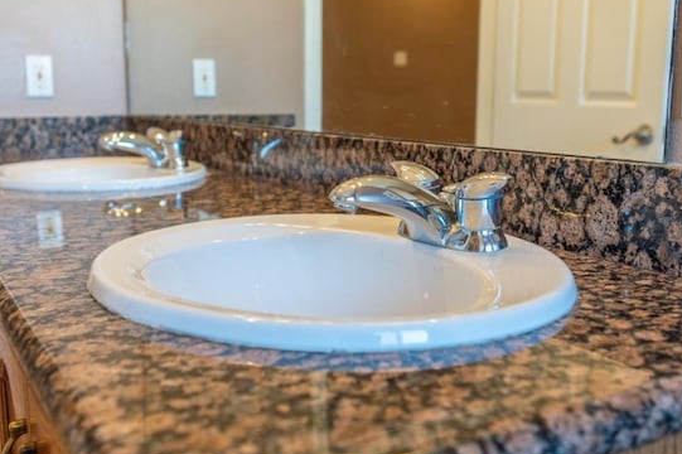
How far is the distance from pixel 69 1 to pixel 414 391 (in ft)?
6.70

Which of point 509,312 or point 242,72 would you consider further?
point 242,72

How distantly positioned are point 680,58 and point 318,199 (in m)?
0.66

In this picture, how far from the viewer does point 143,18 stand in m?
2.23

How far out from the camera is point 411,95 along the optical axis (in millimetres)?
1342

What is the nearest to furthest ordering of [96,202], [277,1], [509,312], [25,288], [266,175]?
[509,312]
[25,288]
[96,202]
[266,175]
[277,1]

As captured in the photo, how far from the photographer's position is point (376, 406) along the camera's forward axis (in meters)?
0.45

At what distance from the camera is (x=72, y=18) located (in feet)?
7.13

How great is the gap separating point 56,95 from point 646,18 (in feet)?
5.87

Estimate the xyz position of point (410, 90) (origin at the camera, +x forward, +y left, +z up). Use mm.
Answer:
(1355, -127, 252)

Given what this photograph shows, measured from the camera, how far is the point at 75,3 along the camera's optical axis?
2.17m

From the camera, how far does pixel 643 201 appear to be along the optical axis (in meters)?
0.80

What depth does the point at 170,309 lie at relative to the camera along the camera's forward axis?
23.1 inches

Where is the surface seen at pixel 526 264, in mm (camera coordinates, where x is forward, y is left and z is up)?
(750, -187, -37)

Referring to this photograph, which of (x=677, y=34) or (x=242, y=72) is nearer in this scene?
(x=677, y=34)

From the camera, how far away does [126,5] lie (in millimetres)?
2238

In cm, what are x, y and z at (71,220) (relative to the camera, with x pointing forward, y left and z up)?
(114, 42, 1)

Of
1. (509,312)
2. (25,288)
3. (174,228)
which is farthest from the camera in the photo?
(174,228)

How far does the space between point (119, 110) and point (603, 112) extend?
66.9 inches

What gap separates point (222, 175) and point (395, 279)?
0.93m

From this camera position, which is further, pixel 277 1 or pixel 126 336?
pixel 277 1

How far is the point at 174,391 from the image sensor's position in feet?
1.55

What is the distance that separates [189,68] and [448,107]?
1.20 m
